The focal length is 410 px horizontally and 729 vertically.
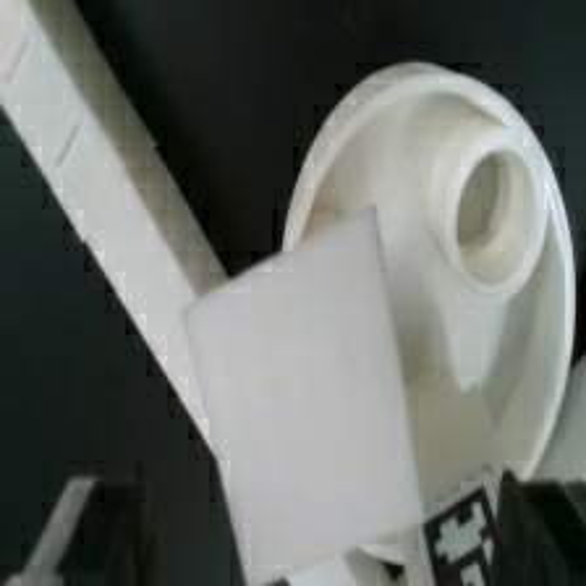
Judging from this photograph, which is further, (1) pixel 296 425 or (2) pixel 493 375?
(2) pixel 493 375

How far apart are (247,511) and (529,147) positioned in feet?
0.351

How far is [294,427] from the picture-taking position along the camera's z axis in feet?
0.242

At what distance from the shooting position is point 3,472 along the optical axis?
0.192 meters

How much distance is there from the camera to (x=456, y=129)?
0.144 metres

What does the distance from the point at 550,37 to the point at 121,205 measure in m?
0.155

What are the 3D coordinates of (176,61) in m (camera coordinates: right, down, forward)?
(-0.046, -0.048, 0.157)

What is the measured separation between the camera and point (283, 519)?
77 mm

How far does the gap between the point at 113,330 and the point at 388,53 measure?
12.9cm

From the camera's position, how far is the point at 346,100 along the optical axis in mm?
150

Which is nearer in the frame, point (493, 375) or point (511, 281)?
point (511, 281)

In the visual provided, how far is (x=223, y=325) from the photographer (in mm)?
71

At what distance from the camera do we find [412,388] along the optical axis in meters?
0.165

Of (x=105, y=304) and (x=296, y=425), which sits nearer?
(x=296, y=425)

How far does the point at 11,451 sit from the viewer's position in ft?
0.621

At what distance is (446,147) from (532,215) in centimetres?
3.0

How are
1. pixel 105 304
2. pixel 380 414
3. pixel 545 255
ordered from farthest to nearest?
pixel 105 304 > pixel 545 255 > pixel 380 414

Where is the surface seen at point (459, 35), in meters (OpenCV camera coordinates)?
(0.059, -0.052, 0.152)

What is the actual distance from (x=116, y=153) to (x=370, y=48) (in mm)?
92

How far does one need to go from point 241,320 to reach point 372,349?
23 millimetres

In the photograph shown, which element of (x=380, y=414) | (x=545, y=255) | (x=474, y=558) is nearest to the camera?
(x=380, y=414)

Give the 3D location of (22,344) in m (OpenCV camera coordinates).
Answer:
(-0.119, 0.014, 0.179)

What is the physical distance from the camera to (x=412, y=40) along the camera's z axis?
0.153 m
